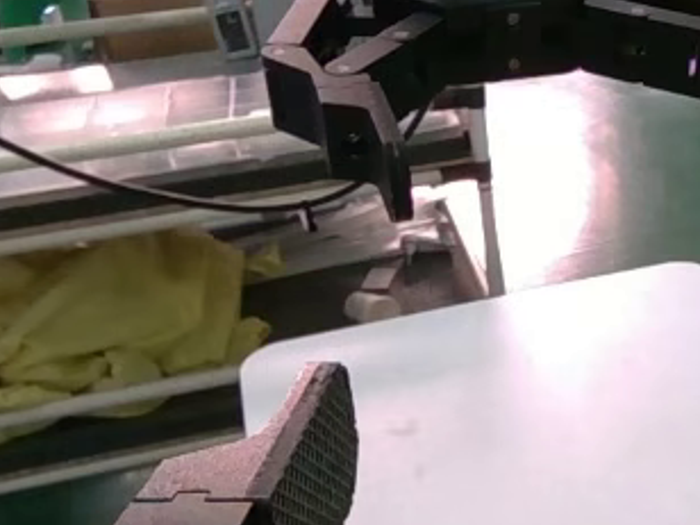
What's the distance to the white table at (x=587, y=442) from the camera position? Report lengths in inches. That's 37.0 in.
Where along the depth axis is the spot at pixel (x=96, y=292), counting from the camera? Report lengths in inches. Looks like 61.0 in.
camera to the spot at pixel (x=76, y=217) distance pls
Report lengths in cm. Approximately 138.0 cm.
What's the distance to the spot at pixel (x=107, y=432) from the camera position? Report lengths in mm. The spot at pixel (x=107, y=432) sits about 1580 mm away.
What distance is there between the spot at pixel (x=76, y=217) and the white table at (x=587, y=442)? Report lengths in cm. That's roughly 74.9 cm.
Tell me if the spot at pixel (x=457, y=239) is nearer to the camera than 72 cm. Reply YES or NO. NO
